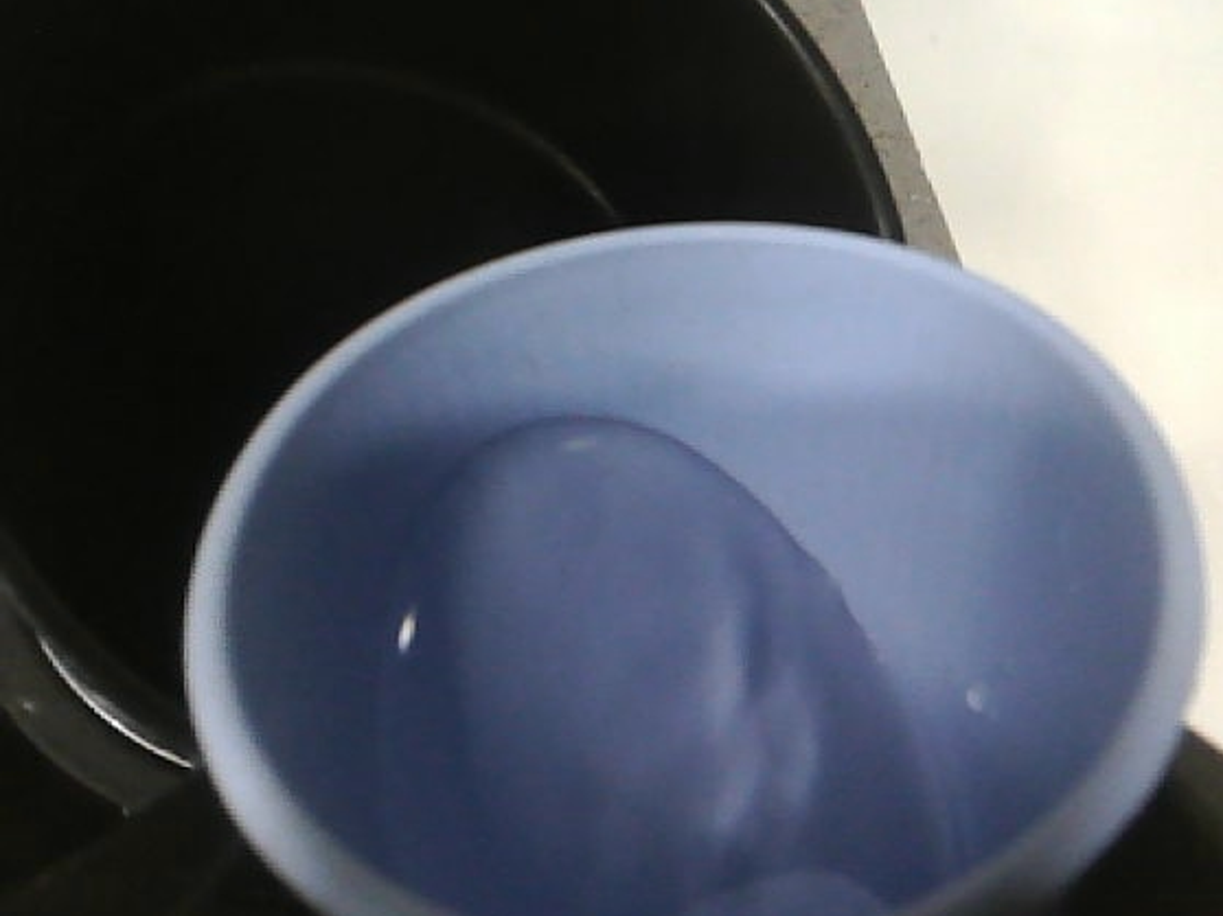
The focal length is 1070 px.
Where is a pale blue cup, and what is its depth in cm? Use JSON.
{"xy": [947, 450], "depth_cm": 13.4}
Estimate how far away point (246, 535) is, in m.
0.094
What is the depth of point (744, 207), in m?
0.255
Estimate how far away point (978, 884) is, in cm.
7.3
